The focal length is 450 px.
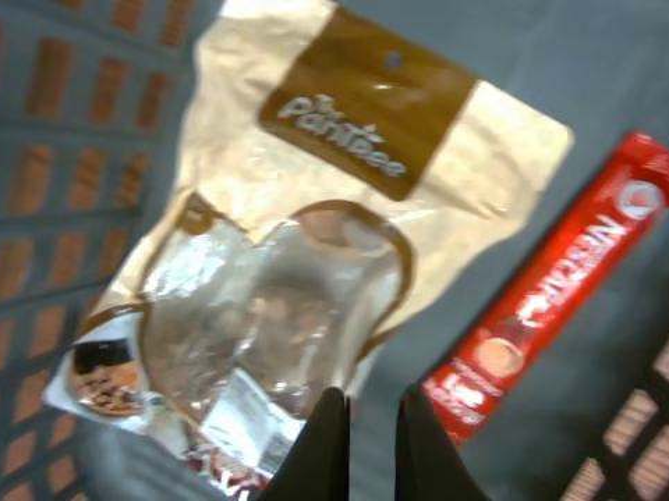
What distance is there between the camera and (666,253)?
0.564 ft

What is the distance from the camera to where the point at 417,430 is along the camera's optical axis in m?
0.073

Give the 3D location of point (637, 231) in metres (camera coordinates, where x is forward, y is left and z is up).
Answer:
(0.172, -0.122, 0.008)

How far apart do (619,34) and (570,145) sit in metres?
0.044

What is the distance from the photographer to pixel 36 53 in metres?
0.149

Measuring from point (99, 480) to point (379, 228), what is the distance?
0.223 m

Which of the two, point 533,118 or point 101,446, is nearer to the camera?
point 533,118

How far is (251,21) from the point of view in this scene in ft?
0.648

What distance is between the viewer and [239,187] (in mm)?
197

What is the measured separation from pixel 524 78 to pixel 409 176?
2.44 inches

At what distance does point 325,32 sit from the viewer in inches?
7.50

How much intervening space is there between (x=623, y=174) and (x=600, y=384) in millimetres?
90

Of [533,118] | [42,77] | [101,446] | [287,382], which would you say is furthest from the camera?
[101,446]

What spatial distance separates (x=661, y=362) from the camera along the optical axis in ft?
0.530

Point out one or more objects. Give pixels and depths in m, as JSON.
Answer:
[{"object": "red stick sachet", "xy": [555, 284], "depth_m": 0.184}]

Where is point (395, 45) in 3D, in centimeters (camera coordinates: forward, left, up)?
(18.6, -2.5, 8.5)

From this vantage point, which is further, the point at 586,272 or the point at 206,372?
the point at 206,372

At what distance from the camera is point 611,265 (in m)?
0.177
